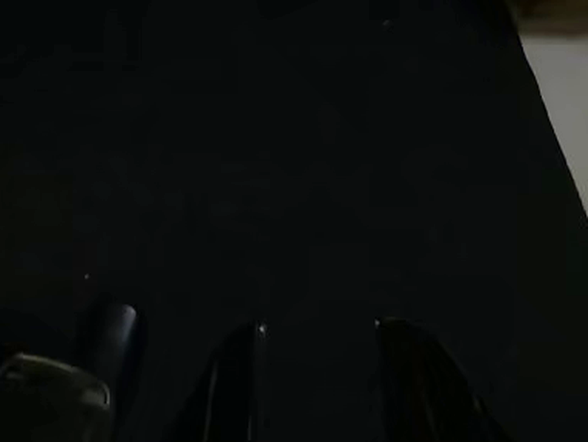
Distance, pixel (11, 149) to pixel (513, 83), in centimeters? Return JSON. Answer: {"estimate_cm": 52.4}
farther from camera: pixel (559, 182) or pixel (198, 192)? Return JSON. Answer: {"estimate": "pixel (559, 182)"}
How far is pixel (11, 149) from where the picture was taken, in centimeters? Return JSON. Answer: {"estimate_cm": 55.8}
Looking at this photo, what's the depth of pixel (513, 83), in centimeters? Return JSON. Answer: {"estimate_cm": 69.0}
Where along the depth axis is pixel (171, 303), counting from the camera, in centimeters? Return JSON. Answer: {"estimate_cm": 58.5}
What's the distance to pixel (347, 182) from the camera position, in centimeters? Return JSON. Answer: {"estimate_cm": 62.7}
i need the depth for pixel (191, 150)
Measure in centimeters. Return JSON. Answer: {"estimate_cm": 59.1}
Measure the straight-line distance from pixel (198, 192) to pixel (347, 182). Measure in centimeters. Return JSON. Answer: {"estimate_cm": 15.0}
